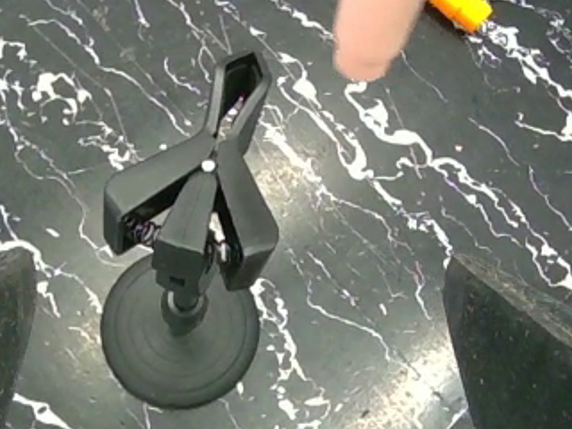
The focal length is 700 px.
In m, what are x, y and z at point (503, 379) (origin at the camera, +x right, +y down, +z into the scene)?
(0.036, 0.028, 0.120)

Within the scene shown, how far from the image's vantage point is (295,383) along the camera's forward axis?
49.5cm

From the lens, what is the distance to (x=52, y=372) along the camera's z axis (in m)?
0.470

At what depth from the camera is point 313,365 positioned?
50.0cm

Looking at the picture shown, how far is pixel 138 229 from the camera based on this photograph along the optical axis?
0.662 feet

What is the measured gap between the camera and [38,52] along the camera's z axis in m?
0.527

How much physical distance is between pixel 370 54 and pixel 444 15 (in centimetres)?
32.5

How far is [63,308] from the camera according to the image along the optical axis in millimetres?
482

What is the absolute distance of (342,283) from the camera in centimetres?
51.9

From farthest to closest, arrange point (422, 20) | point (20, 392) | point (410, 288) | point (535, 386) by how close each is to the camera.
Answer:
1. point (422, 20)
2. point (410, 288)
3. point (20, 392)
4. point (535, 386)

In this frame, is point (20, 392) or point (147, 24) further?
point (147, 24)

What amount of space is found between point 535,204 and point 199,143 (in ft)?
1.370

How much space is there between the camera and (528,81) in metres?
0.589

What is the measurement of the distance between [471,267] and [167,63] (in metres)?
0.443

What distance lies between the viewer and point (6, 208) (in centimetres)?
49.3

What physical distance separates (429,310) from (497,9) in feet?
0.881

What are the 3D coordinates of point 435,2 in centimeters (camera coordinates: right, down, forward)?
(12.3, -17.5, 57.9)

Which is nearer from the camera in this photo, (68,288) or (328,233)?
(68,288)

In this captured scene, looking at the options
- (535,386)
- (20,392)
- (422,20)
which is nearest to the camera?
(535,386)

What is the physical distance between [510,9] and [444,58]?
0.081 m

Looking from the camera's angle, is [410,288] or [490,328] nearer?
[490,328]

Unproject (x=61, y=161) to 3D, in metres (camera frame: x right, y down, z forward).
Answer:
(-0.166, -0.039, 0.508)

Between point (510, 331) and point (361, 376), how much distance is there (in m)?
0.399
